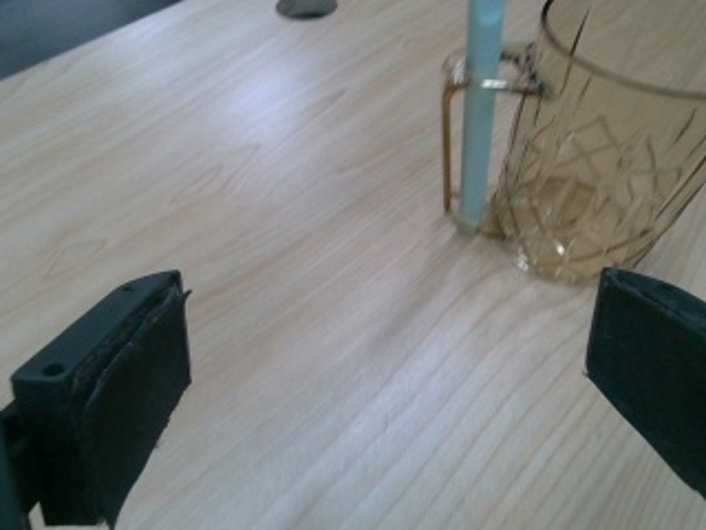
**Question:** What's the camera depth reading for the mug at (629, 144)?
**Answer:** 0.15 meters

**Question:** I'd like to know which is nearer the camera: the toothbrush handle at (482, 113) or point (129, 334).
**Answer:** point (129, 334)

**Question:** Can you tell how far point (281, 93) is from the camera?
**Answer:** 0.31 meters

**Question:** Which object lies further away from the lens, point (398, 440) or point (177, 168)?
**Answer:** point (177, 168)

